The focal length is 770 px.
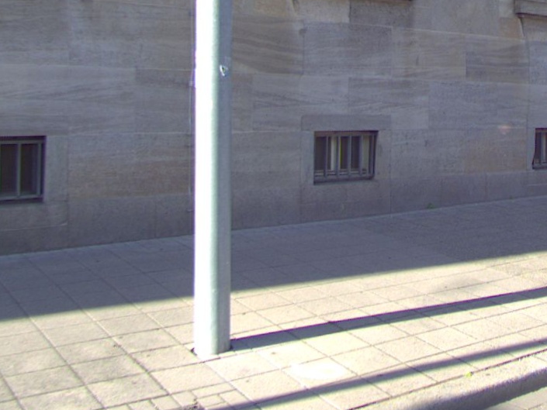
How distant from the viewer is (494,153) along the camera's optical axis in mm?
9223

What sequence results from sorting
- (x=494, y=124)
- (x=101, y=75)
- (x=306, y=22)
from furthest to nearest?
(x=494, y=124) → (x=306, y=22) → (x=101, y=75)

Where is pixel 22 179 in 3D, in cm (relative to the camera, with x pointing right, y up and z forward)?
(-199, 23, 689)

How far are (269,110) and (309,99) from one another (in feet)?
1.57

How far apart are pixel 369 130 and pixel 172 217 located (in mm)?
2381

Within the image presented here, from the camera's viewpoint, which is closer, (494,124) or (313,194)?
(313,194)

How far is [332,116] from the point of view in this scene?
26.3ft

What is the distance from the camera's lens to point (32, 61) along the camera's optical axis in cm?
665

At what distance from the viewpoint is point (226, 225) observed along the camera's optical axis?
7.59 m

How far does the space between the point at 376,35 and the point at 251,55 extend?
1517 millimetres

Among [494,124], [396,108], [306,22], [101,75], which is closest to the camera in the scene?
[101,75]

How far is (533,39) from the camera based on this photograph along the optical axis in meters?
9.35

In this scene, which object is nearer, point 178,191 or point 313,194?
point 178,191

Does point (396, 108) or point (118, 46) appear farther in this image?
point (396, 108)

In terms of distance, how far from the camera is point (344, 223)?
7.77m

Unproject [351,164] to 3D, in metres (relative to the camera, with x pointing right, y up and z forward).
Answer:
(0.86, 0.41, 8.41)

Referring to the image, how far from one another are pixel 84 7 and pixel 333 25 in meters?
2.45

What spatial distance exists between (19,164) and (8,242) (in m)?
0.60

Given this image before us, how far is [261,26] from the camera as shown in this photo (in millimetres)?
7541

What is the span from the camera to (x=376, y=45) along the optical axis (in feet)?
27.0

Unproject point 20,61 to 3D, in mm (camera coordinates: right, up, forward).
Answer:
(-1970, 1128, 6624)

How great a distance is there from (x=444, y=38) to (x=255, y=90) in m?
2.49

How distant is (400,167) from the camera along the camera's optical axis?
8560 mm
